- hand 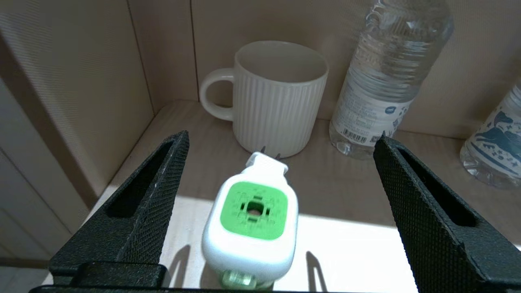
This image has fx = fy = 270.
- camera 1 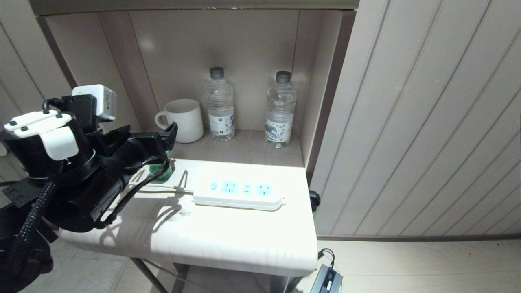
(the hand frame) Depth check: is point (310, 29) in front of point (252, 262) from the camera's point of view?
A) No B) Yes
A
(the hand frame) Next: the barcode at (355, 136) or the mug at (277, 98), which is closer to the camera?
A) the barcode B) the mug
B
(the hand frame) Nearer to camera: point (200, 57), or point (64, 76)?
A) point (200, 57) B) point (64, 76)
B
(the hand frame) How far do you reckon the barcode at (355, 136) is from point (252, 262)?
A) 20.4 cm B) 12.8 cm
A
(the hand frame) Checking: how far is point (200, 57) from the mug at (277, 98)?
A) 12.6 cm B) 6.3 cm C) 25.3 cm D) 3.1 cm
A
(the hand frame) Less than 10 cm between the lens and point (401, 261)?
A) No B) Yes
A
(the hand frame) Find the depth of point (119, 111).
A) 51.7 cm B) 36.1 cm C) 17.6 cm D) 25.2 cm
D
